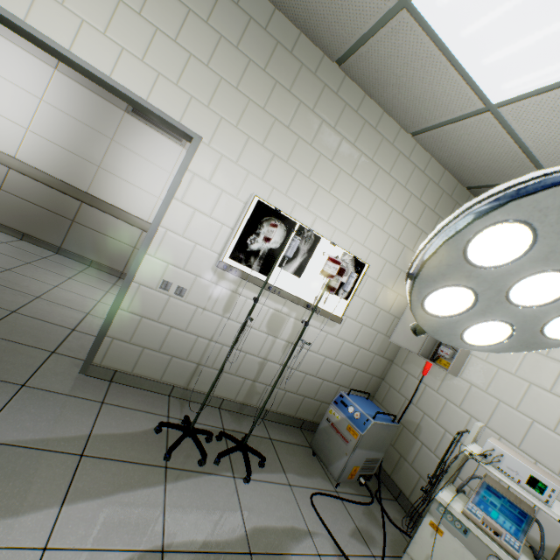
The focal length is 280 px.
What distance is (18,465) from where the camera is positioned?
142 centimetres

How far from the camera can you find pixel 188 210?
2291 millimetres

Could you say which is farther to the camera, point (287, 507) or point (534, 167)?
point (534, 167)

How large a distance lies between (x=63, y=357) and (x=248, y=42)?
2.96 m

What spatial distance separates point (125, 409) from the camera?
7.01 ft

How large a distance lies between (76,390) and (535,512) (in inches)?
134

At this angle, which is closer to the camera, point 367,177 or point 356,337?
point 367,177

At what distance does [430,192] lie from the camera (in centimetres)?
308

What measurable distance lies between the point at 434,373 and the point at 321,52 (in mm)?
3232

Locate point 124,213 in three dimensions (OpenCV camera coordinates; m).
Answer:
(-2.70, -1.16, 4.87)

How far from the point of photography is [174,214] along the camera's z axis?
226 cm

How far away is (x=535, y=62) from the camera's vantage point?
167 cm

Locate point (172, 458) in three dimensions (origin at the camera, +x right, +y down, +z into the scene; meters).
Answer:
(-0.74, 1.23, 1.92)

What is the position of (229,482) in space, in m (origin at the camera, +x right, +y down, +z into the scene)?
(-0.35, 1.42, 1.97)

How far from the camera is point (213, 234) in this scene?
7.86 ft

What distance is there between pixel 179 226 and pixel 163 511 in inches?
74.3

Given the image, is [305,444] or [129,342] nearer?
[129,342]

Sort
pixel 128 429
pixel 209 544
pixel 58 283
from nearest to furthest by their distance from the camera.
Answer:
pixel 209 544 < pixel 128 429 < pixel 58 283

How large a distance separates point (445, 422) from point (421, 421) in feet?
0.83

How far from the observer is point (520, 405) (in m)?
2.27

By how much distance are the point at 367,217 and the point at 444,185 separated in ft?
3.49

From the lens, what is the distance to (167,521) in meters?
1.52

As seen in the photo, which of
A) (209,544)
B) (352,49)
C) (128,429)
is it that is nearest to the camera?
(209,544)
